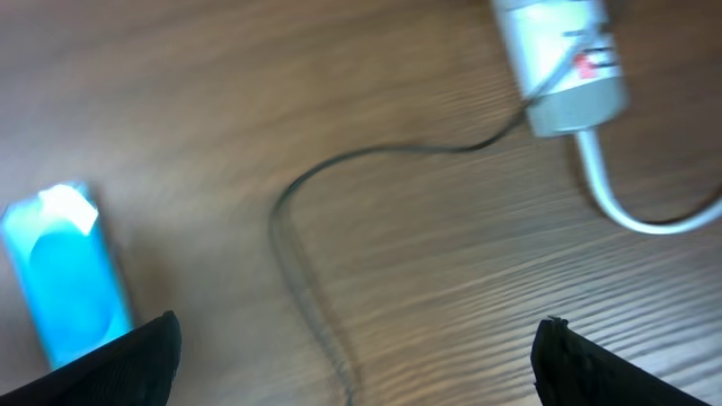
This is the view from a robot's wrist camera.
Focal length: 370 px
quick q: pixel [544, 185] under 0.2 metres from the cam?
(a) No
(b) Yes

a

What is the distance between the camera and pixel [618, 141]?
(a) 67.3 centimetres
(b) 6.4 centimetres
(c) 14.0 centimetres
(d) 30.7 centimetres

d

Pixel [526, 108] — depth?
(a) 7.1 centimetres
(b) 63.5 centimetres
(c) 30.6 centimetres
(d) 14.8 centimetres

c

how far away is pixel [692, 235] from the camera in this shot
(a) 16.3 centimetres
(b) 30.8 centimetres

b

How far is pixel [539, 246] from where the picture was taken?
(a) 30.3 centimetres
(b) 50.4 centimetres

a

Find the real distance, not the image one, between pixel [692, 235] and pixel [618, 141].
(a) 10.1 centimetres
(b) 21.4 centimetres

a

